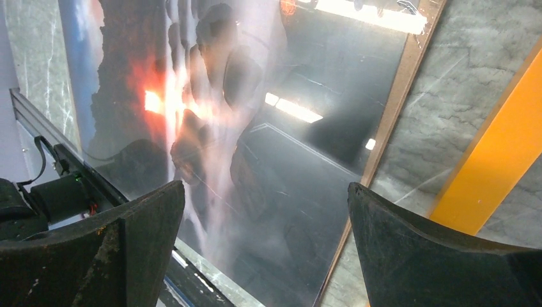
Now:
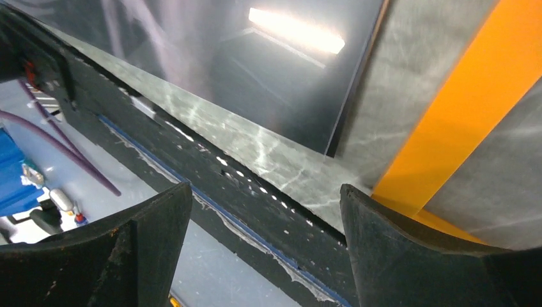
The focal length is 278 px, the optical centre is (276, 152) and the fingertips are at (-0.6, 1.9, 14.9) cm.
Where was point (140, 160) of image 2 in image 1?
[167, 292]
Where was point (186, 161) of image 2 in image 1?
[205, 302]
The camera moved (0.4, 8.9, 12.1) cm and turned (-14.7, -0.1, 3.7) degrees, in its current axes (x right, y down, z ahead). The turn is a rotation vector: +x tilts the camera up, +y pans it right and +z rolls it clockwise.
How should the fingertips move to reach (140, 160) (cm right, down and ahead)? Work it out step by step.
Same point in image 1: (167, 292)
Lens distortion: small
Corrected for the turn = (167, 292) rotated by (14.7, 0.1, -3.7) degrees = (184, 217)
Shift in y = 217 - 160 = 57 px
Pixels from centre = 217 - 152 = 65 px
Depth = (focal length * move down - pixels from centre * move ahead) / shift = (278 * 8.9 - 65 * 12.1) / 57 = (2474.2 - 786.5) / 57 = 1687.7 / 57 = 29.6 cm
Right of the camera = (x - centre x) * depth / focal length = (140 - 276) * 29.6 / 278 = -14.5 cm
Down from the camera = (y - centre y) * depth / focal length = (160 - 152) * 29.6 / 278 = 0.9 cm
Offset = (right, down, depth) - fingertips = (-14.5, 0.9, 29.6) - (-0.6, 1.9, 14.9) = (-13.9, -1.0, 14.7) cm
Would closing now pinch that exact spot? no
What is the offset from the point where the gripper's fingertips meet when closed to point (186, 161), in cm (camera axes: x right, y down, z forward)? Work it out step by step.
Same point in image 1: (205, 302)
Lens distortion: small
Corrected for the turn = (205, 302) rotated by (14.7, 0.1, -3.7) degrees = (219, 223)
Shift in y = 223 - 161 = 62 px
Pixels from centre = 223 - 152 = 71 px
Depth = (focal length * move down - pixels from centre * move ahead) / shift = (278 * 8.9 - 71 * 12.1) / 62 = (2474.2 - 859.1) / 62 = 1615.1 / 62 = 26.0 cm
Right of the camera = (x - centre x) * depth / focal length = (186 - 276) * 26.0 / 278 = -8.4 cm
Down from the camera = (y - centre y) * depth / focal length = (161 - 152) * 26.0 / 278 = 0.8 cm
Offset = (right, down, depth) - fingertips = (-8.4, 0.8, 26.0) - (-0.6, 1.9, 14.9) = (-7.8, -1.1, 11.1) cm
Would closing now pinch that exact spot? no
